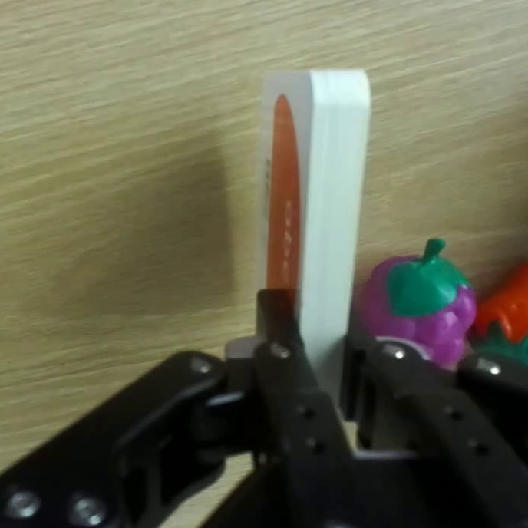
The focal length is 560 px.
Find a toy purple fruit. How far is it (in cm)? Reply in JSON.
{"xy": [416, 295], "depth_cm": 22.5}
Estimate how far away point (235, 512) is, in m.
0.085
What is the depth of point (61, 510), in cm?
8.3
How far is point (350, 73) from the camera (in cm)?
13.1
